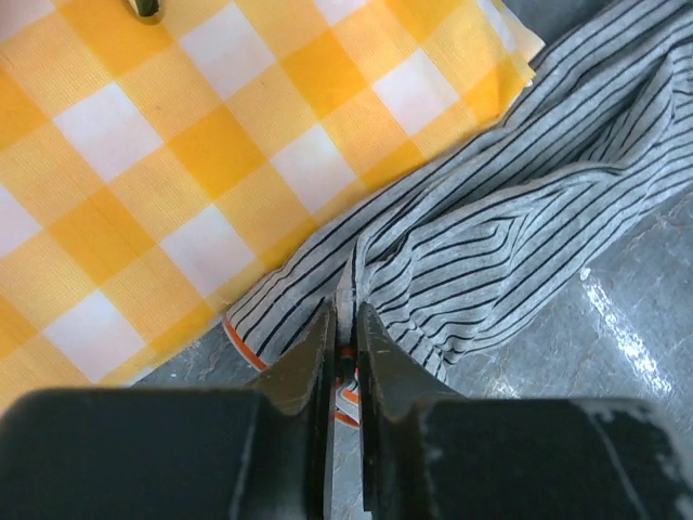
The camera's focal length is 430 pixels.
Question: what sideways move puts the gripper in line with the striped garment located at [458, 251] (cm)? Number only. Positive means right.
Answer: 4.2

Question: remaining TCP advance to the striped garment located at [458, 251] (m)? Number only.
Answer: 0.025

